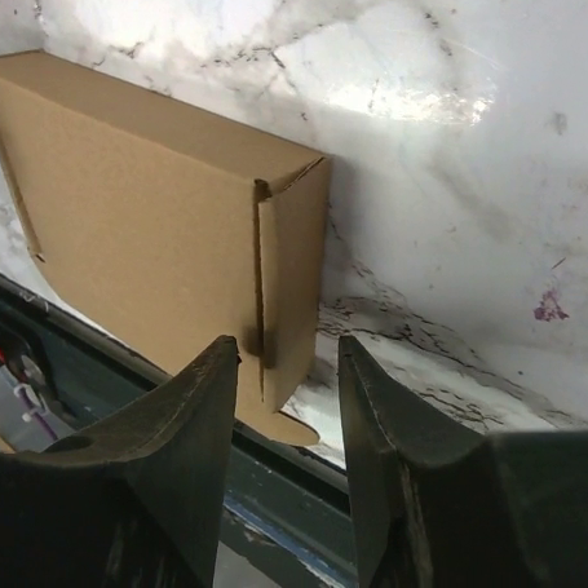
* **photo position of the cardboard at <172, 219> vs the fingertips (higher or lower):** Higher.
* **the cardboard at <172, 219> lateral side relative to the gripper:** Left.
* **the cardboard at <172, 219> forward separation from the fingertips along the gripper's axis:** 24 millimeters.
